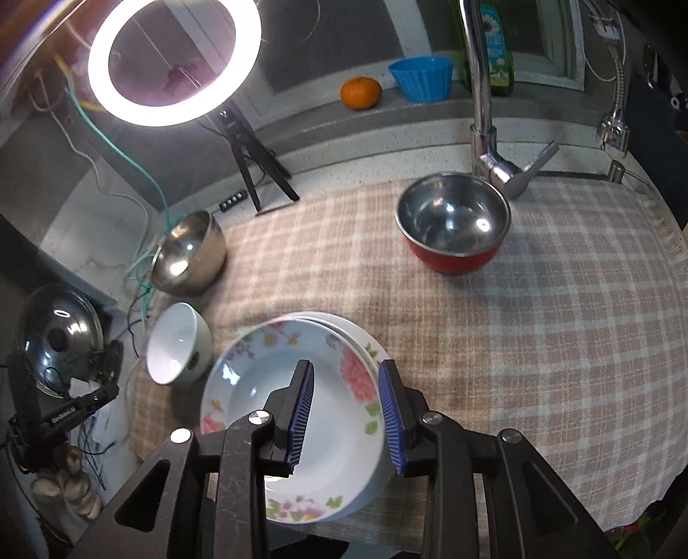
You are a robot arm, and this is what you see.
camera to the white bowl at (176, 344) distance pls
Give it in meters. 0.315
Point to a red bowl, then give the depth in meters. (451, 224), 0.263 m
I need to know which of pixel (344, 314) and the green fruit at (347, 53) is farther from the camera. no green fruit in view
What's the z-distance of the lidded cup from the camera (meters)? not in the image
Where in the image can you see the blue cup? (421, 78)
